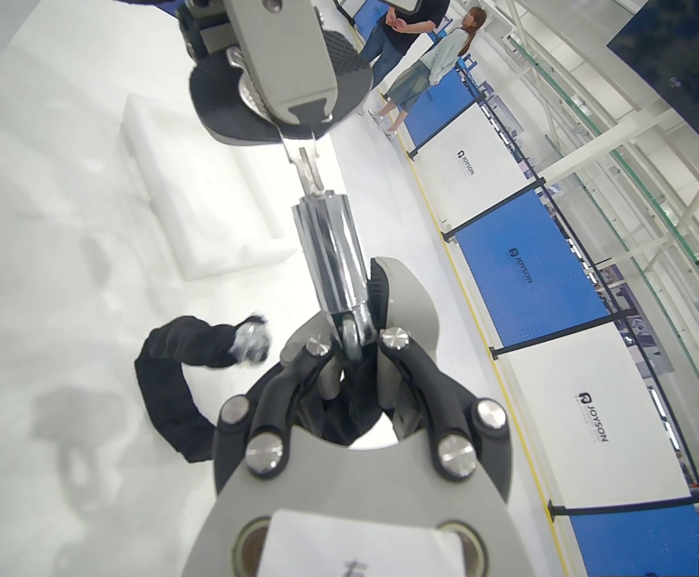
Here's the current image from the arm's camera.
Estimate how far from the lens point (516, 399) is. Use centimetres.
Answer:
250.1 cm from the camera.
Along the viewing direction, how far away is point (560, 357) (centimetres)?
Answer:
Roughly 231.5 cm.
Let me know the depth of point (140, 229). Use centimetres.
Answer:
Its depth is about 29.3 cm.
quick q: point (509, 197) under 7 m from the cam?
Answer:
yep
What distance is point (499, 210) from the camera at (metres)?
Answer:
The camera is 2.889 m from point (499, 210).
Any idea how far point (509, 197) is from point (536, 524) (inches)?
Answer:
It's about 117.9 in.
